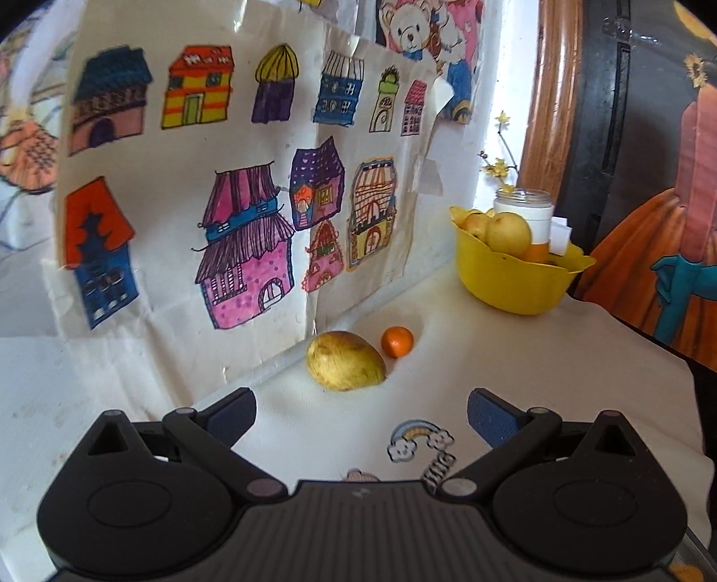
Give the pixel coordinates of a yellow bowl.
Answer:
[507, 282]

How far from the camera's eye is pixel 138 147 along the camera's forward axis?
0.122m

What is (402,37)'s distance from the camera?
0.231m

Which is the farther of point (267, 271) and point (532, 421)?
point (267, 271)

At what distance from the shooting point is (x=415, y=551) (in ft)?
0.134

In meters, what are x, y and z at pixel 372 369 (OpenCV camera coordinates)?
(0.009, 0.048, 0.276)

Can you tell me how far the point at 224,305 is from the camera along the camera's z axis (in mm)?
214

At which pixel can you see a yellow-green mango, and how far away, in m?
(345, 361), 0.262 m

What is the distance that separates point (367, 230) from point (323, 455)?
0.202 meters

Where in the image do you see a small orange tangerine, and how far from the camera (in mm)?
(397, 341), 323 mm

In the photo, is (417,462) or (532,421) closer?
(532,421)

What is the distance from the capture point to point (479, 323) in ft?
1.296

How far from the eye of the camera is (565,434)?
80 millimetres

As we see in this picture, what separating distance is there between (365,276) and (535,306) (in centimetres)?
23.2

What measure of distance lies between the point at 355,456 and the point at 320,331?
0.395ft

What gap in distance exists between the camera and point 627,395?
29.9cm

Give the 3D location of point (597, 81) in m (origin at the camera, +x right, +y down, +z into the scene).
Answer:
(0.495, -0.483, 0.437)

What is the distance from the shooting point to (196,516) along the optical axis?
0.048 metres

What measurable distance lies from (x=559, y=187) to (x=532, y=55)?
22.8 cm

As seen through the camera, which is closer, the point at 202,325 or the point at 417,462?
the point at 202,325
